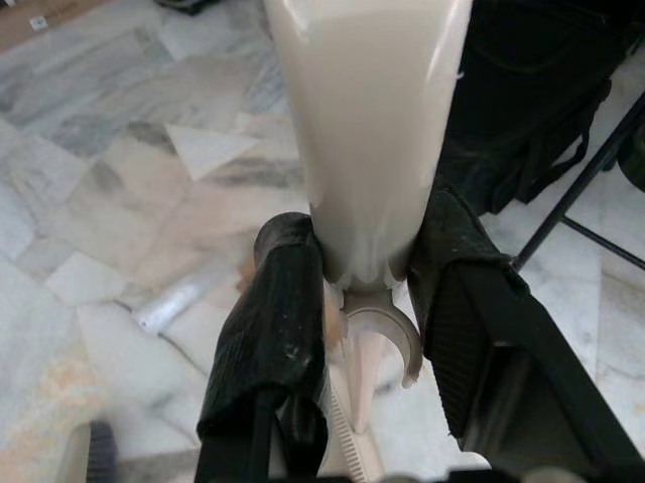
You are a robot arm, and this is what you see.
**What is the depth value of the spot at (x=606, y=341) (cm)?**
Approximately 76.6 cm.

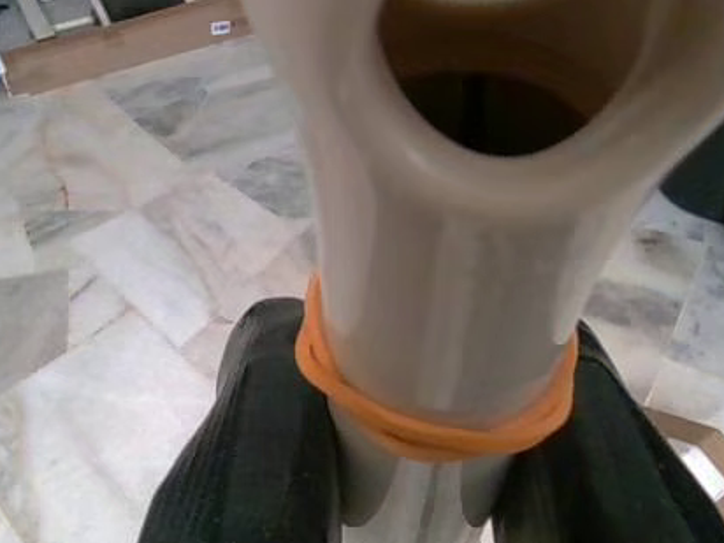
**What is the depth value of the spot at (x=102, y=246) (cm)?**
Approximately 127.6 cm.

